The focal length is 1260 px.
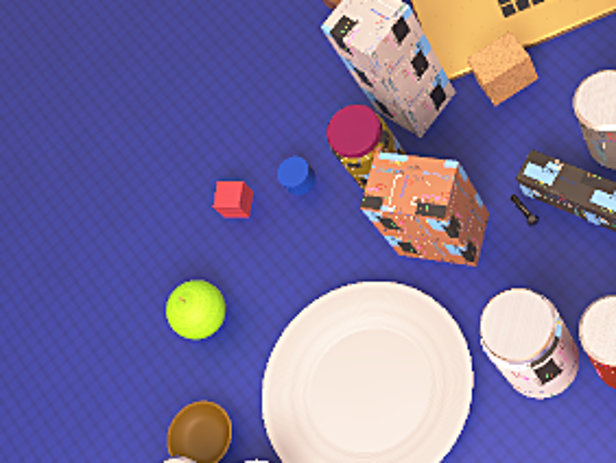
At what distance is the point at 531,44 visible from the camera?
1508mm

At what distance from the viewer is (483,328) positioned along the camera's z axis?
4.127 ft

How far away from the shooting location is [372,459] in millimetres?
1391

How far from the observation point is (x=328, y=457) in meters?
1.41

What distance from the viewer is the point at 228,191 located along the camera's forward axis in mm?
1551

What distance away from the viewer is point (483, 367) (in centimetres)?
139.1

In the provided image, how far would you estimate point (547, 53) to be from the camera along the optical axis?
1505 millimetres

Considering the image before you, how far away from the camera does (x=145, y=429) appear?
1510 millimetres
